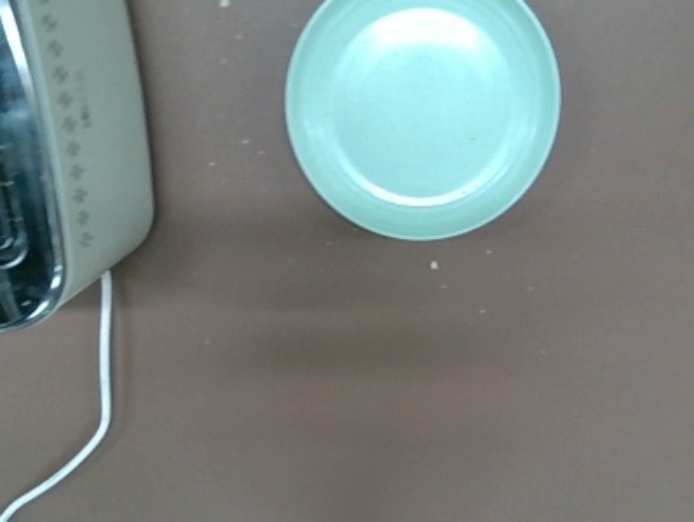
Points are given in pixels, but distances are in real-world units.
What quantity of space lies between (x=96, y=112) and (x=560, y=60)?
0.329 metres

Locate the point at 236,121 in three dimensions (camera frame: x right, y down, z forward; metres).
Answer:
(-0.084, -0.106, 0.528)

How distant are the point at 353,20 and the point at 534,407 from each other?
0.355m

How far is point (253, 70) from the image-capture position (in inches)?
20.36

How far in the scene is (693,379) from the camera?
57.3 centimetres

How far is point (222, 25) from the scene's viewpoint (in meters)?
0.509

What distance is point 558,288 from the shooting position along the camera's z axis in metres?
0.556

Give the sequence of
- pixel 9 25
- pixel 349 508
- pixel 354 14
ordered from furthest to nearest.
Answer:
1. pixel 349 508
2. pixel 354 14
3. pixel 9 25

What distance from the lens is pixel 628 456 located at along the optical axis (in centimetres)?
59.7

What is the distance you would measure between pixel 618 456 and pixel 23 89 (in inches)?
21.54

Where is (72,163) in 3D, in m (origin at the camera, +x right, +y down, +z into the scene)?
(-0.154, -0.054, 0.390)

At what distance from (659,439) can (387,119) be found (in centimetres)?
37.7

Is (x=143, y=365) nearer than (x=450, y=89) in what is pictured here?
No

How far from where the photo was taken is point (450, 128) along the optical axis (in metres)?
0.516

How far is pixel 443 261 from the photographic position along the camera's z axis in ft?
1.813

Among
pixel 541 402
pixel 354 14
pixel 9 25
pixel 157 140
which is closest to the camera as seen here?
pixel 9 25

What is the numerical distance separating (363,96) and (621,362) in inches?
12.38

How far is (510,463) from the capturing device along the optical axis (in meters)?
0.604

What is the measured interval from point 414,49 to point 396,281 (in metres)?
0.181

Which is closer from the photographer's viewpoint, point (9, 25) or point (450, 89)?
point (9, 25)

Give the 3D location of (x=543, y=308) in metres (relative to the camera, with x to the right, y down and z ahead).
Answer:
(0.166, 0.040, 0.560)

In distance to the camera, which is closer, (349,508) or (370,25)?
(370,25)

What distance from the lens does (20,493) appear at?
63.0 cm
